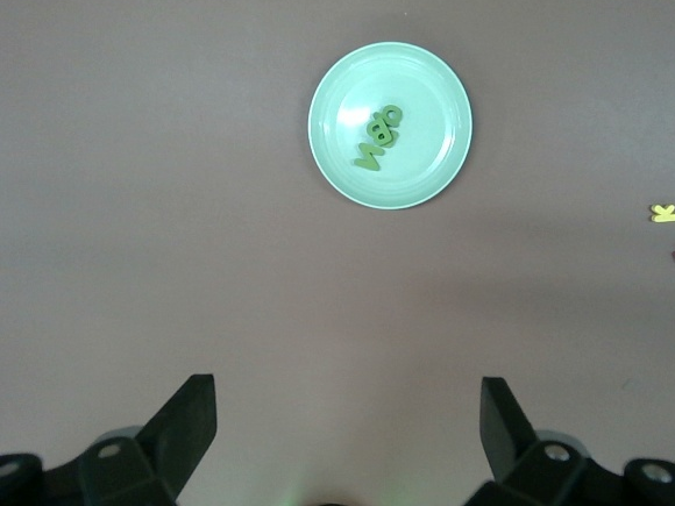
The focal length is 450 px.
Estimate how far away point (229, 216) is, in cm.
60.4
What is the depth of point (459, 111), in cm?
54.7
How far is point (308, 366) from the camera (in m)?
0.634
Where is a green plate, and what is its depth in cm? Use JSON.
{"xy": [384, 75], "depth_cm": 55.6}
